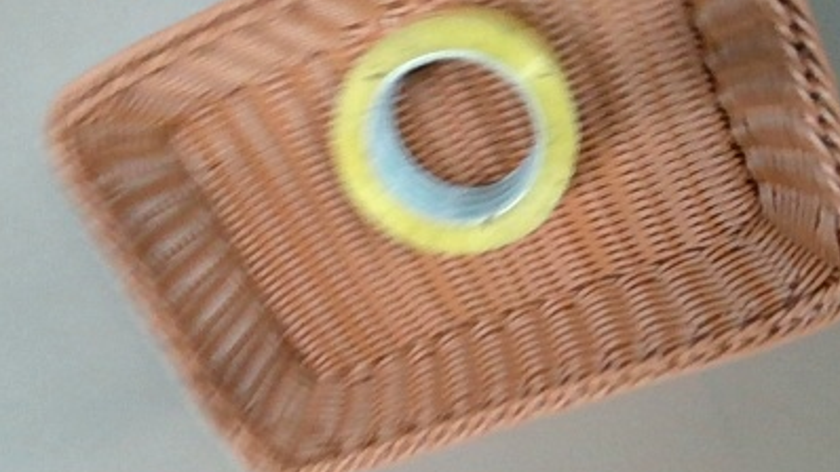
Q1. How long would a straight line from the brown basket at (x=710, y=234) to the tape at (x=423, y=211) be? Report lengths in millimeters. Leave out the unit.
A1. 153

Q2. Test: the tape width greater than 190 millimetres? (yes/no)
A2. no

